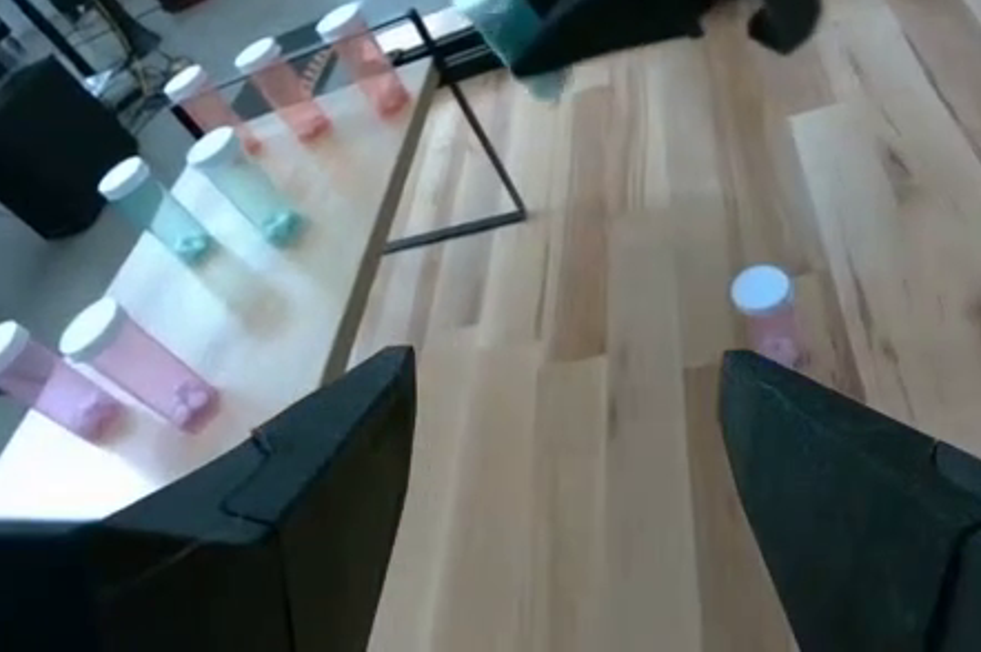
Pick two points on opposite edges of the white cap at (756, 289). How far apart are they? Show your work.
Physical span ≈ 2.7 cm
Edges: (731, 289), (791, 289)
Span in the image = 791 - 731 = 60 px
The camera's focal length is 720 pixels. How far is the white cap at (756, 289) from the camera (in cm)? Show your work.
Distance = focal length × physical span / span in the image = 720 × 2.7 / 60 = 32.4 cm
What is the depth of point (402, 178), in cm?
38.9
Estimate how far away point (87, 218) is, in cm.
322.0
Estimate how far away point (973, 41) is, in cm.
47.5
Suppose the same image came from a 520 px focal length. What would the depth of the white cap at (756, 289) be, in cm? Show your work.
Distance = focal length × physical span / span in the image = 520 × 2.7 / 60 = 23.4 cm
